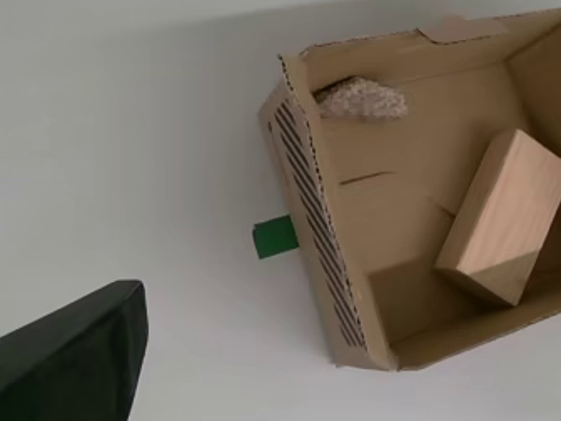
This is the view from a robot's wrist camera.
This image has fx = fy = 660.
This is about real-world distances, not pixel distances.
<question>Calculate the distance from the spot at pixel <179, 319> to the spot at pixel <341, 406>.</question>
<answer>Looks like 13.5 cm.</answer>
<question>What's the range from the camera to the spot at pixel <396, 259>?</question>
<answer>It's about 50.2 cm away.</answer>
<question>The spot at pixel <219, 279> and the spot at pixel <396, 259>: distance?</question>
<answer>Around 13.7 cm, point to point.</answer>
